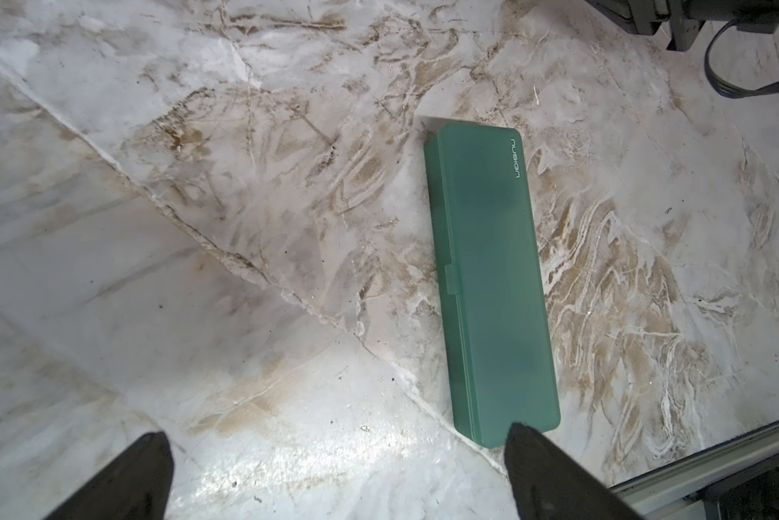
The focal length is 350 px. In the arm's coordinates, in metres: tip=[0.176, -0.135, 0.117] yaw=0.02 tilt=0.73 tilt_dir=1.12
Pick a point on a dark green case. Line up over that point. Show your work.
Dark green case: at (495, 322)
Going straight down, the gripper lands at: (266, 378)
Gap right in the picture ≈ 0.138 m
Gap up in the picture ≈ 0.027 m
Picture right, in the arm's axes = (cos(yaw), sin(yaw)) = (cos(0.02), sin(0.02)) = (1.000, 0.020)
Picture up, in the arm's axes = (-sin(yaw), cos(yaw)) = (-0.020, 1.000)
Move = gap right * picture right + gap up * picture up = 0.138 * (1.000, 0.020) + 0.027 * (-0.020, 1.000) = (0.137, 0.030) m
Target = tip + move = (0.176, -0.135) + (0.137, 0.030) = (0.313, -0.105) m
Length of the move = sqrt(0.137^2 + 0.030^2) = 0.140 m
Already lined up (within 0.02 m)? 0.140 >= 0.02, so no
